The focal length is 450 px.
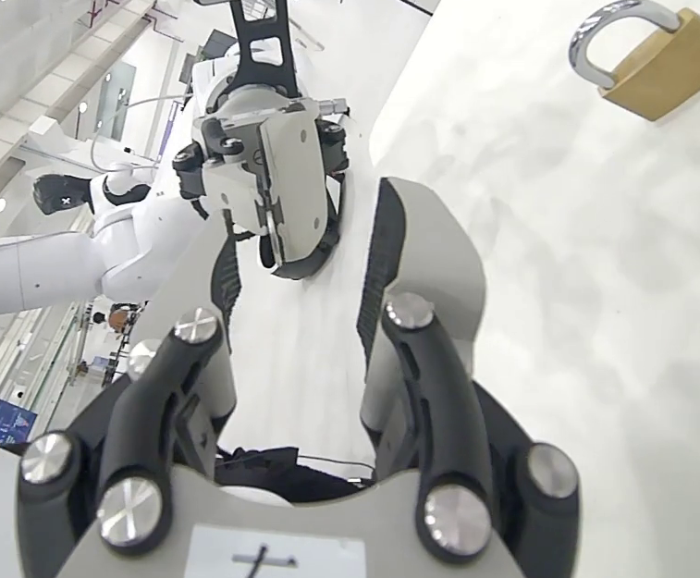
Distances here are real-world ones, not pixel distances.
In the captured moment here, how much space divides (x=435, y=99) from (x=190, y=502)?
1.366 ft

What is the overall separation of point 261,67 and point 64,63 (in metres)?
6.522

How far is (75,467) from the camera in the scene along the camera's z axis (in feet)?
0.220

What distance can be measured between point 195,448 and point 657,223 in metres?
0.209

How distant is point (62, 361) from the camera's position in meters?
4.474

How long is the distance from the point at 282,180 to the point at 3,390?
5.479 meters

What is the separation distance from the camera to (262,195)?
186 mm

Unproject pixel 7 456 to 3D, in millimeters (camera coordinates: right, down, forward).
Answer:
(-319, 164, 384)

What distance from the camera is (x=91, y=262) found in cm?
50.4

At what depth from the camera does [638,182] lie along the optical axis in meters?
0.213

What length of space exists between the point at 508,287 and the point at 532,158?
81mm

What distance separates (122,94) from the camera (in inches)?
217.41

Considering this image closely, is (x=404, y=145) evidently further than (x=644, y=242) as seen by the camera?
Yes

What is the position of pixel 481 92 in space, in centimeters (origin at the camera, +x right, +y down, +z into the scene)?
(10.6, -15.4, 34.2)

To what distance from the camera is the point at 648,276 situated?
20.3 centimetres

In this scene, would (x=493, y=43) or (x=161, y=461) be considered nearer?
(x=161, y=461)

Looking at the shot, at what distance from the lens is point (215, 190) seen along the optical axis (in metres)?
0.194

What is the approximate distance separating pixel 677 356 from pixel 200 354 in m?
0.185

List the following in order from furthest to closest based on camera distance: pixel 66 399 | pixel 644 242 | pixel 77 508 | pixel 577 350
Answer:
1. pixel 66 399
2. pixel 577 350
3. pixel 644 242
4. pixel 77 508

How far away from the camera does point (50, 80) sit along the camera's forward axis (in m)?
4.754

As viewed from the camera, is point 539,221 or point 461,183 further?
point 461,183

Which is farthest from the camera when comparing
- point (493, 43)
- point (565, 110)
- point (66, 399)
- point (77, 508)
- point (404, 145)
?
point (66, 399)

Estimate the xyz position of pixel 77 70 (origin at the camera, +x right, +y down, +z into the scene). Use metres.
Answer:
(-3.549, -2.850, 4.904)
